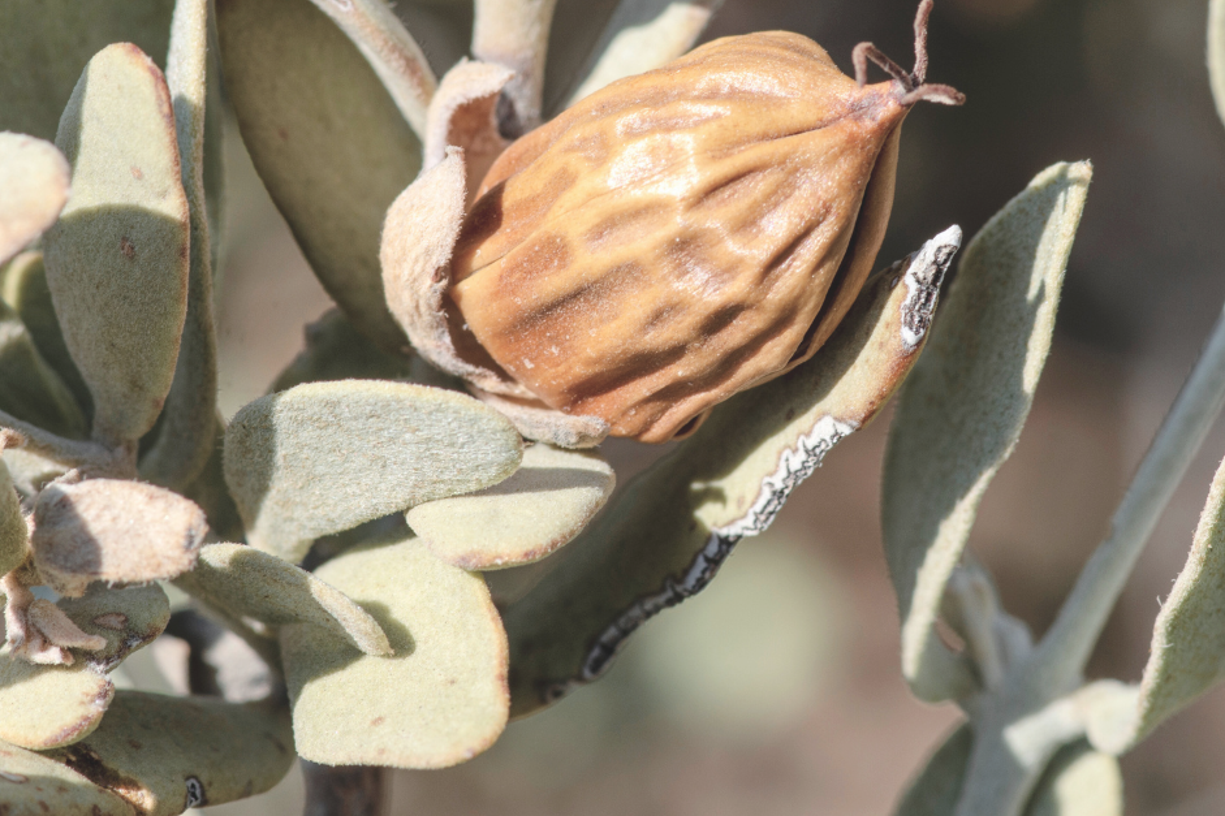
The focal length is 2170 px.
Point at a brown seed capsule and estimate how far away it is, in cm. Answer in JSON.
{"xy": [685, 229], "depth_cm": 8.1}
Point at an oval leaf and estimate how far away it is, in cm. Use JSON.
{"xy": [973, 406], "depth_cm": 8.9}
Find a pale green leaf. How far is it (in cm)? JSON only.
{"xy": [199, 185], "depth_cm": 8.2}
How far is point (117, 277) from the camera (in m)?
0.080
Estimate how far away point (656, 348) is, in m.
0.083
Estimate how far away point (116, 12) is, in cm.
9.5
